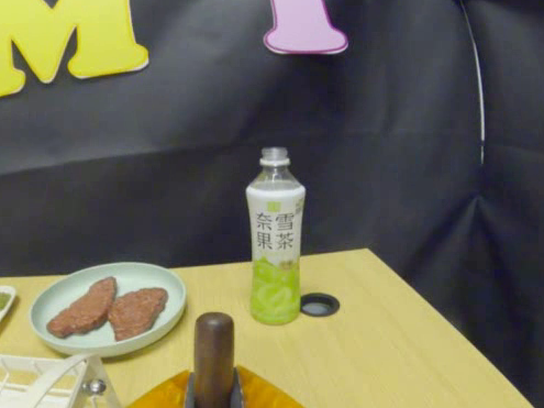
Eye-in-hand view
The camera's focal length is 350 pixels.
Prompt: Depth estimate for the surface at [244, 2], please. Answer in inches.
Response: ~21.9 inches.

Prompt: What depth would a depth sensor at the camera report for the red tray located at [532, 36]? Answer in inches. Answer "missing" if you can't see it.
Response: missing

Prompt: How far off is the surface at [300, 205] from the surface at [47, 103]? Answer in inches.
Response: ~19.6 inches.

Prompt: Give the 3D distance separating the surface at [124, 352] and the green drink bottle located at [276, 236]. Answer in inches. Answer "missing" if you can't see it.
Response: ~8.2 inches.

